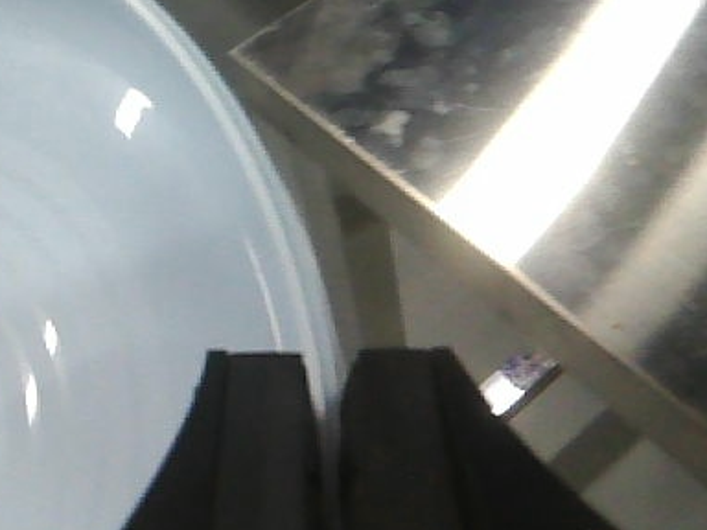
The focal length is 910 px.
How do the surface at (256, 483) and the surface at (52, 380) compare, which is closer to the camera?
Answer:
the surface at (256, 483)
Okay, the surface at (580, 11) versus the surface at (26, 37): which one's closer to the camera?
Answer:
the surface at (26, 37)
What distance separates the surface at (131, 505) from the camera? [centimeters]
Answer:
16.5 centimetres
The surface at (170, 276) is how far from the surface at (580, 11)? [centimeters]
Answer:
33.6 centimetres
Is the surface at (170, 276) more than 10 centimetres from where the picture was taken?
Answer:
yes
